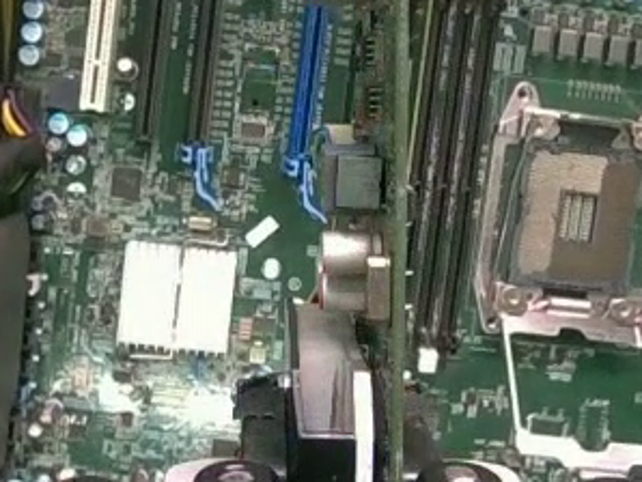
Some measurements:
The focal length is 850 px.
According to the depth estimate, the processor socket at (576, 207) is 35.0cm from the camera.
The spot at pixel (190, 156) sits 32.0cm from the camera.
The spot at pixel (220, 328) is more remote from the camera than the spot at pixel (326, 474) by 22.0cm.
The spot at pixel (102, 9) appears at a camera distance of 31.0cm.
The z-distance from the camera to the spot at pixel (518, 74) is 34.1cm.
